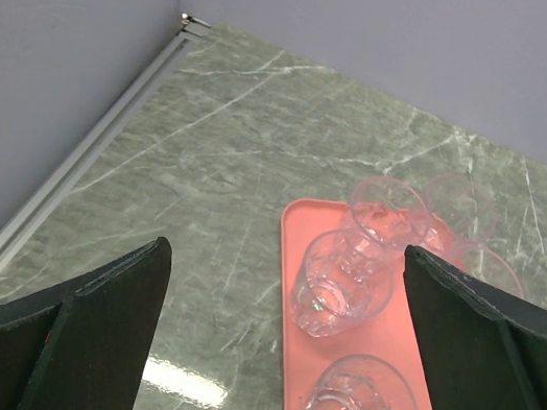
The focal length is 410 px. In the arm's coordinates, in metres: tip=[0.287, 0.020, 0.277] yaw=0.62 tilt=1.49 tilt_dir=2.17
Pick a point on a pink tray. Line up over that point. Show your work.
Pink tray: at (385, 337)
Where the gripper would land: (215, 388)
Gap right in the picture: about 0.169 m
Gap up in the picture: about 0.059 m
Picture right, in the arm's axes = (cos(yaw), sin(yaw)) = (cos(0.62), sin(0.62)) = (0.814, 0.581)
Picture up, in the arm's axes = (-sin(yaw), cos(yaw)) = (-0.581, 0.814)
Move = gap right * picture right + gap up * picture up = 0.169 * (0.814, 0.581) + 0.059 * (-0.581, 0.814) = (0.103, 0.146) m
New position = tip + move = (0.287, 0.020) + (0.103, 0.146) = (0.390, 0.166) m
Length of the move = sqrt(0.103^2 + 0.146^2) = 0.179 m
Lined up to begin with (within 0.02 m)? 0.179 >= 0.02, so no
